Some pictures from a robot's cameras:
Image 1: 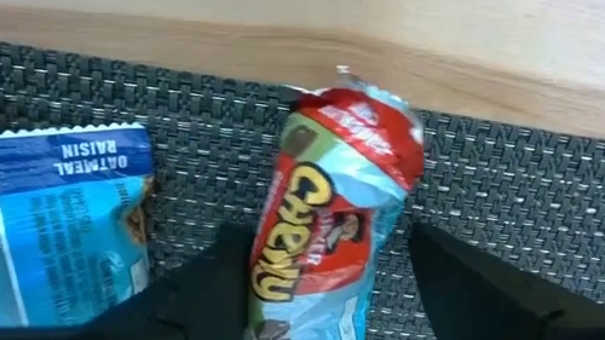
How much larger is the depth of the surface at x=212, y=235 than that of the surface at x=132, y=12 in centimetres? From the camera, the surface at x=212, y=235 is more distant than the surface at x=132, y=12 by 2.1 centimeters.
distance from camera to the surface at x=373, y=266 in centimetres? The distance between the lens and the surface at x=373, y=266 is 8.8 centimeters.
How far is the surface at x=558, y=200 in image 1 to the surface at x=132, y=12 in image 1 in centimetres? Straight-line distance, the surface at x=558, y=200 in image 1 to the surface at x=132, y=12 in image 1: 11.9 centimeters.
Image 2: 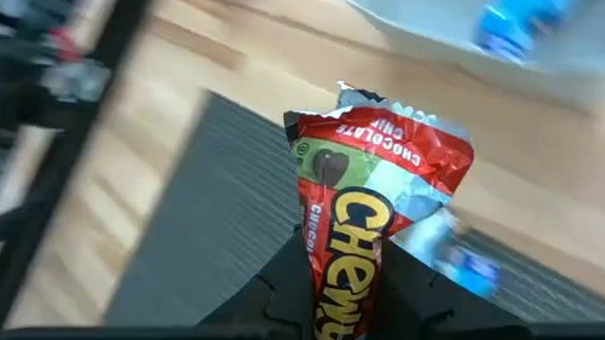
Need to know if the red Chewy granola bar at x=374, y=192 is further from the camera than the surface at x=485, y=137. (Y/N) N.
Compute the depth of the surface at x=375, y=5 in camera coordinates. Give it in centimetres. The surface at x=375, y=5 sits 31.8 centimeters from the camera.
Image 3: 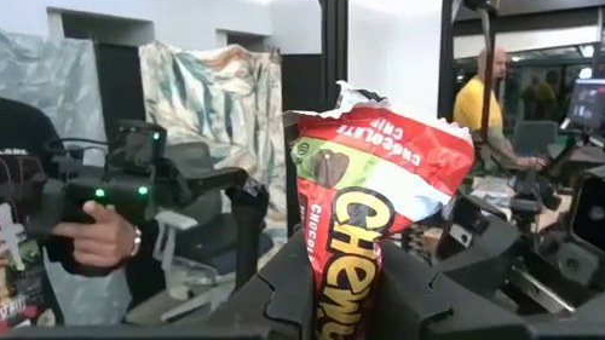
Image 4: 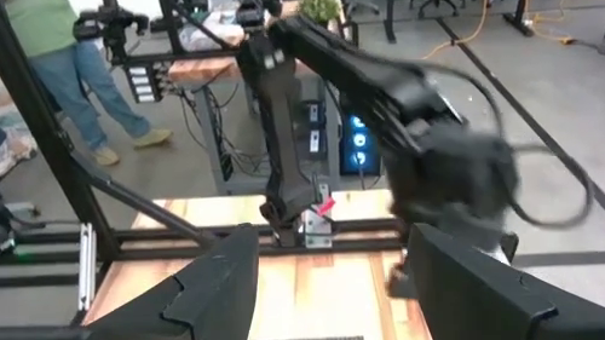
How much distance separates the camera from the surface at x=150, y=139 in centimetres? The camera sees the surface at x=150, y=139 at a depth of 277.2 centimeters.
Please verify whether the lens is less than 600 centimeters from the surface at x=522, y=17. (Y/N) Y.
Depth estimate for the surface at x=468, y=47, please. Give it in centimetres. The surface at x=468, y=47 appears at a camera distance of 396.0 centimeters.
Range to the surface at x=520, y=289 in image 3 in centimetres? Looking through the camera, the surface at x=520, y=289 in image 3 is about 23.3 centimeters away.
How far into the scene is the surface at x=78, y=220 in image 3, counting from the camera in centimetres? The surface at x=78, y=220 in image 3 lies at roughly 43.1 centimeters from the camera.
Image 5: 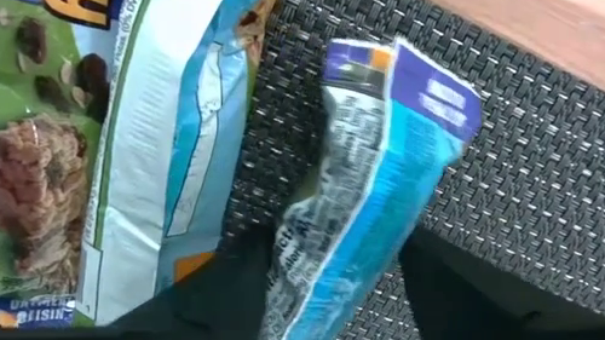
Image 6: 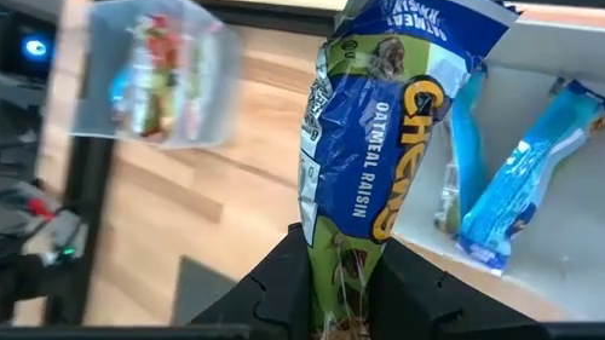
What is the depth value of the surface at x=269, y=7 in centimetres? The distance from the camera to the surface at x=269, y=7 is 37.0 centimeters.
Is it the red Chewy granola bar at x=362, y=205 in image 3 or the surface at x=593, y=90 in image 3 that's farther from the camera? Of the red Chewy granola bar at x=362, y=205 in image 3 and the surface at x=593, y=90 in image 3, the one sitting further away is the surface at x=593, y=90 in image 3.
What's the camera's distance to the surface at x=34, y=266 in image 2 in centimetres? The image puts the surface at x=34, y=266 in image 2 at a depth of 57.5 centimeters.
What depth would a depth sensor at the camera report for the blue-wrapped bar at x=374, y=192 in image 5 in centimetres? The image puts the blue-wrapped bar at x=374, y=192 in image 5 at a depth of 8.0 centimeters.
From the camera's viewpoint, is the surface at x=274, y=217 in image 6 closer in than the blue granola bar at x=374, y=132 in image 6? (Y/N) N.
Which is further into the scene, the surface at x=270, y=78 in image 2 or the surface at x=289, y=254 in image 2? From the camera's viewpoint, the farther of the surface at x=270, y=78 in image 2 and the surface at x=289, y=254 in image 2 is the surface at x=270, y=78 in image 2.
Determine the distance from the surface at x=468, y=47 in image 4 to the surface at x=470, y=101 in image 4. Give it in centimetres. The real-world distance between the surface at x=468, y=47 in image 4 and the surface at x=470, y=101 in image 4 is approximately 118.6 centimeters.
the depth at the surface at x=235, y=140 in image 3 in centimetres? Relative to the camera, the surface at x=235, y=140 in image 3 sits at a depth of 307.0 centimeters.
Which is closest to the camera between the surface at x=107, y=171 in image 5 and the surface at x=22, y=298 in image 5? Weighing the surface at x=107, y=171 in image 5 against the surface at x=22, y=298 in image 5 for camera distance, the nearer is the surface at x=107, y=171 in image 5.
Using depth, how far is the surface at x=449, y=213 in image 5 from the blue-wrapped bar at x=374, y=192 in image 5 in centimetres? Going straight from the surface at x=449, y=213 in image 5 to the blue-wrapped bar at x=374, y=192 in image 5 covers 4.2 centimeters.
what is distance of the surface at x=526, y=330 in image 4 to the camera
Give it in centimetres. As far as I can tell, the surface at x=526, y=330 in image 4 is 6.0 centimeters from the camera.
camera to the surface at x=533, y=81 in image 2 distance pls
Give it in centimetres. In camera coordinates, the surface at x=533, y=81 in image 2 has a depth of 24.4 centimeters.
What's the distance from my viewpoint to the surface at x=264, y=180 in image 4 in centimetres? As far as I can tell, the surface at x=264, y=180 in image 4 is 201.5 centimeters from the camera.
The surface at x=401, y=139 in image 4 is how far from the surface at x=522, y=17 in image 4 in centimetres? Measured point to point, the surface at x=522, y=17 in image 4 and the surface at x=401, y=139 in image 4 are 486.0 centimeters apart.
